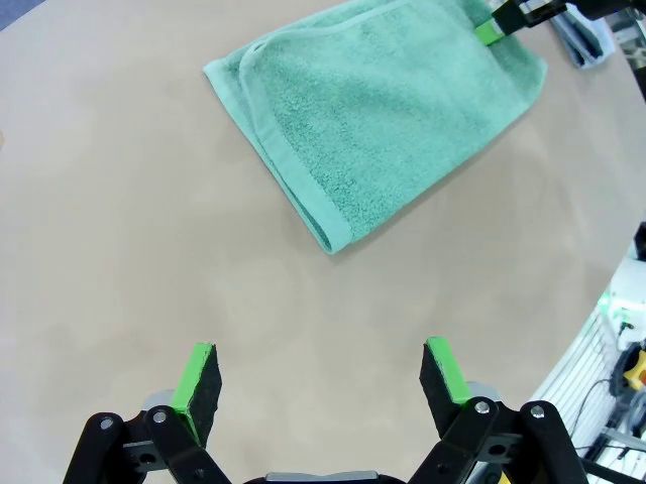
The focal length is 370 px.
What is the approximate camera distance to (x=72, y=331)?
0.207 meters

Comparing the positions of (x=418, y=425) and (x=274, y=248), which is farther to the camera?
(x=418, y=425)

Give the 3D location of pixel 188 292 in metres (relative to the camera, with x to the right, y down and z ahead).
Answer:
(-0.090, 0.031, 0.236)

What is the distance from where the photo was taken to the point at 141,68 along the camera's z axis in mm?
222

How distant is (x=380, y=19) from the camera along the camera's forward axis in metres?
0.286

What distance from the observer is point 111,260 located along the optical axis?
21.8 cm

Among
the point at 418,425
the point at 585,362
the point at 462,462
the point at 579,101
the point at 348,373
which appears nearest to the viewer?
the point at 462,462

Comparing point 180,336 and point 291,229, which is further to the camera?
point 291,229

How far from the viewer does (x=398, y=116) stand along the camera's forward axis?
28.9cm

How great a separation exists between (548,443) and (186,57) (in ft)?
0.972

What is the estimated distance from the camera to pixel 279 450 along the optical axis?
10.03 inches

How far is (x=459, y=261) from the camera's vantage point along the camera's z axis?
30.9 centimetres

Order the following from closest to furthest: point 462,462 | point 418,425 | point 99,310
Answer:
point 462,462 → point 99,310 → point 418,425

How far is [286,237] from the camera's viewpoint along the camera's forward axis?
25.9 centimetres

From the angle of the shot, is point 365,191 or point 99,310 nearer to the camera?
point 99,310

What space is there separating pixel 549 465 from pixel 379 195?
0.775 ft

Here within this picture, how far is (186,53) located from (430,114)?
8.26 inches

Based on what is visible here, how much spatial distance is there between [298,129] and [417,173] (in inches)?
4.17

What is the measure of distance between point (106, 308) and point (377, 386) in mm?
214

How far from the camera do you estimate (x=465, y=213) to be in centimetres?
31.1

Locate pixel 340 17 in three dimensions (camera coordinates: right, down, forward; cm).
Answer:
(1.6, -19.9, 27.3)

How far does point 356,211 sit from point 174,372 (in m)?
0.179

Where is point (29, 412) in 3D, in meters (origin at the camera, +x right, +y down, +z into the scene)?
(-0.219, 0.124, 0.191)
